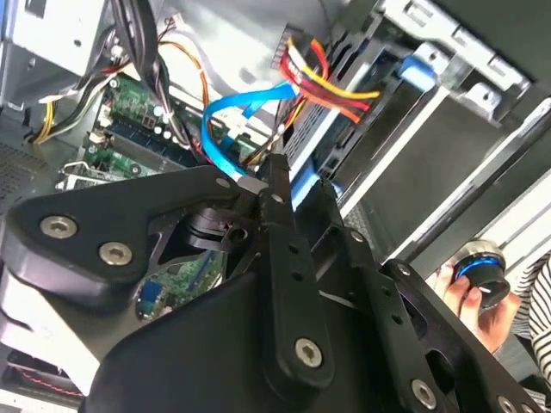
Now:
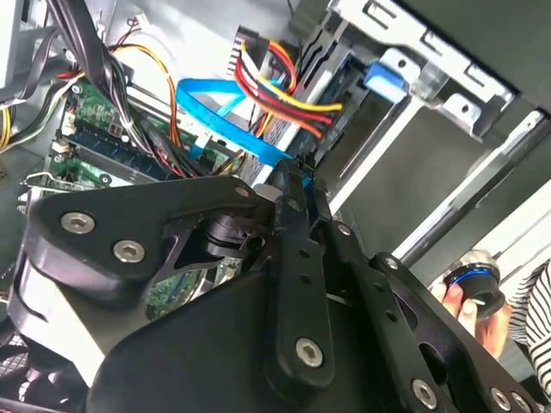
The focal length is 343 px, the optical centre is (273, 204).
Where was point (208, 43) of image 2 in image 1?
[238, 41]
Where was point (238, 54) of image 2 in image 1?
[284, 48]
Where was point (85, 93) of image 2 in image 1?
[122, 87]
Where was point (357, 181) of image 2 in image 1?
[387, 162]
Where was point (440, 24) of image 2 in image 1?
[471, 21]
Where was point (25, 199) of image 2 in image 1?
[61, 187]
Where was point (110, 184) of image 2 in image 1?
[140, 174]
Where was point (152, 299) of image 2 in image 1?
[173, 287]
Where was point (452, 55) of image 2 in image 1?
[477, 48]
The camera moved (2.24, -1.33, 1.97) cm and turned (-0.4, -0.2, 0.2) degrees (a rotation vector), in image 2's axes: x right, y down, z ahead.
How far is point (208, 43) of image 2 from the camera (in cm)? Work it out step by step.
Match in image 1: (238, 41)
Lens distortion: small
Without the rotation = (238, 41) rotated by (0.4, 0.2, -0.2) degrees = (239, 38)
Disparity in x = 239 - 208 = 31 px
Pixels from centre = 239 - 273 = -34 px
Depth = (focal length * move right - pixels from centre * move ahead) / disparity = (343 * 2.24 - (-34) * 1.97) / 31 = (768.32 - (-66.98)) / 31 = 835.3 / 31 = 26.9 cm
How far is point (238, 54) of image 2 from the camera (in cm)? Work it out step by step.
Match in image 1: (284, 48)
Lens distortion: small
Without the rotation = (284, 48) rotated by (0.4, 0.2, -0.2) degrees = (285, 45)
Disparity in x = 285 - 238 = 47 px
Pixels from centre = 285 - 273 = 12 px
Depth = (focal length * move right - pixels from centre * move ahead) / disparity = (343 * 2.24 - 12 * 1.97) / 47 = (768.32 - 23.64) / 47 = 744.68 / 47 = 15.8 cm
